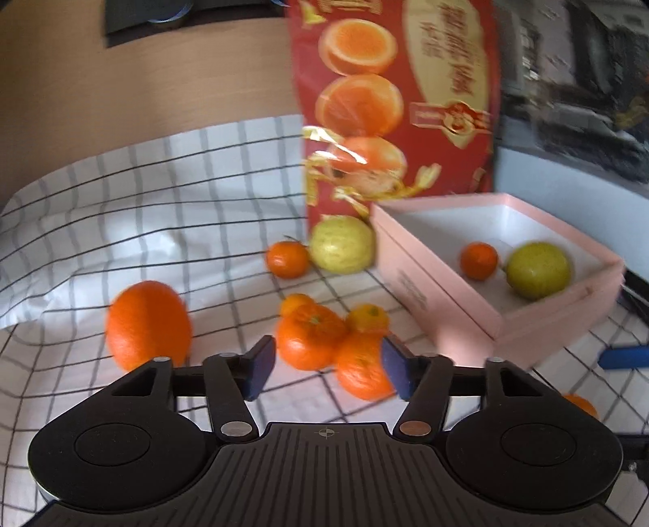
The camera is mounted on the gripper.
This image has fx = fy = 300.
Let's figure out how wide the green-yellow fruit @ [341, 246] is. -> Roughly 2.6 inches.
Between the tall red snack bag and the pink box, which is further from where the shot was taken? -> The tall red snack bag.
Find the depth of the tangerine @ [147, 321]. -> Roughly 7.0 inches.
what depth is the green-yellow fruit @ [341, 246] at -> Roughly 11.4 inches.
